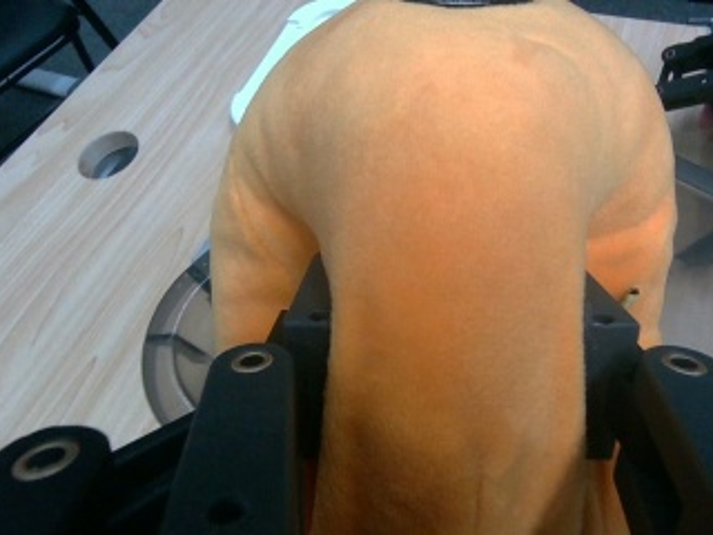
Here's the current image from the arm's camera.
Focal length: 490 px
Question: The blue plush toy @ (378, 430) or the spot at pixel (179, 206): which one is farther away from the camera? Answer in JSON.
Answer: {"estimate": null}

